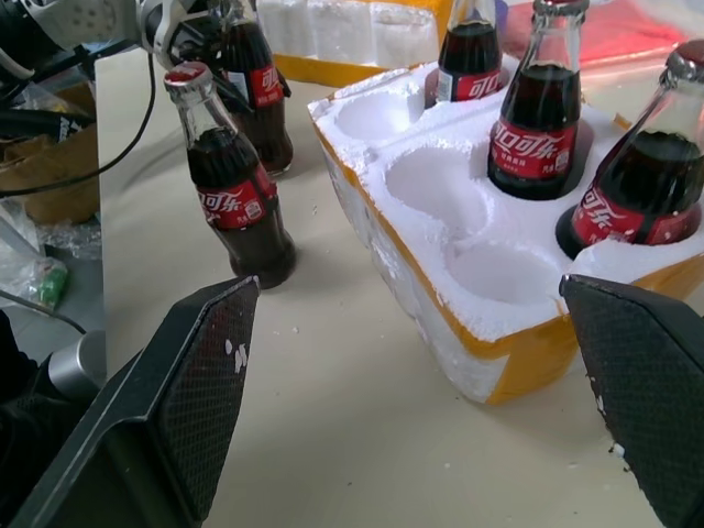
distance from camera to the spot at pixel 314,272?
35.1 centimetres
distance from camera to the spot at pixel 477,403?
26.1 centimetres
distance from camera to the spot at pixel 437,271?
21.4 centimetres
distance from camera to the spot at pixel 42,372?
45.0 centimetres
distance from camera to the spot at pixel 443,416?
26.0 centimetres
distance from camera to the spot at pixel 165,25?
35.8 centimetres
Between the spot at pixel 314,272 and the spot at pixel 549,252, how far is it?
18.1 centimetres
